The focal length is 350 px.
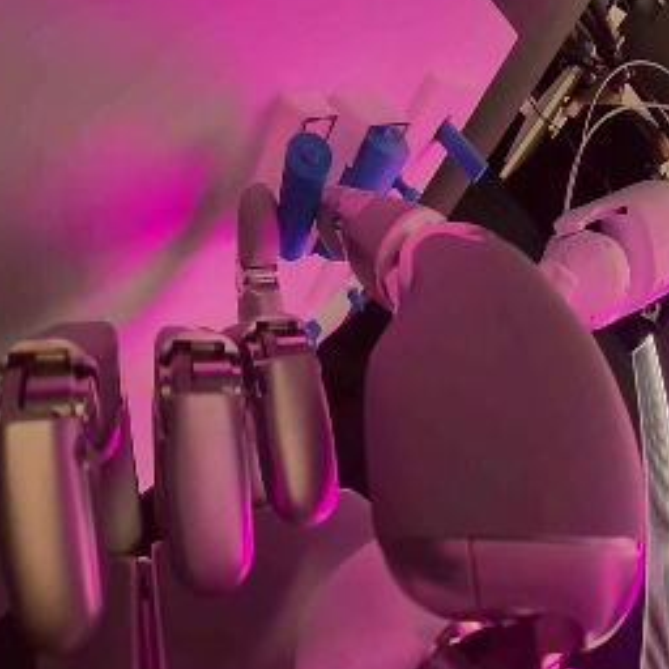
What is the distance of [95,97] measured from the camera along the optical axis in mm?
62

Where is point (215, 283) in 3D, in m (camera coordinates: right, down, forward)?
(-0.057, -0.019, 0.162)

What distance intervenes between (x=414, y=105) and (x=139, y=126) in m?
0.163

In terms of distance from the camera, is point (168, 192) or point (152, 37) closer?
point (152, 37)

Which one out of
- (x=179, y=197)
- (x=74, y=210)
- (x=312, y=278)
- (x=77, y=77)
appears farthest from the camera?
(x=312, y=278)

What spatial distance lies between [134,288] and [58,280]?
0.033 meters

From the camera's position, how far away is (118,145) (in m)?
0.075

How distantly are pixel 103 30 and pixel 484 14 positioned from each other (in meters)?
0.225

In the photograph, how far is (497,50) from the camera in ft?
0.776

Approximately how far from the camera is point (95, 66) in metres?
0.057

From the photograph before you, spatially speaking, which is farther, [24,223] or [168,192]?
[168,192]

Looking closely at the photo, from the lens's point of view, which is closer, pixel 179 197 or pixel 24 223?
pixel 24 223

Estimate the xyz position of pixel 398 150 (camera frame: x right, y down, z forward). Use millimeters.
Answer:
(28, -64, 144)

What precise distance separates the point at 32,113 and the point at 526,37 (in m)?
0.418

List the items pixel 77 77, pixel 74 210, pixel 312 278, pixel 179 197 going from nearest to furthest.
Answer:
pixel 77 77 → pixel 74 210 → pixel 179 197 → pixel 312 278

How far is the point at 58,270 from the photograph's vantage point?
8.4 cm

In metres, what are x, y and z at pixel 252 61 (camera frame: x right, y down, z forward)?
(-0.025, -0.065, 0.090)

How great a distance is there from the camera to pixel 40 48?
0.045m

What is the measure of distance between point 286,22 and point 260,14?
11 millimetres

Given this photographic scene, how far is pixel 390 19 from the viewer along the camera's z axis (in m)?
0.121

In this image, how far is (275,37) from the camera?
90 mm

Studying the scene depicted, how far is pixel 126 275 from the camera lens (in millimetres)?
110
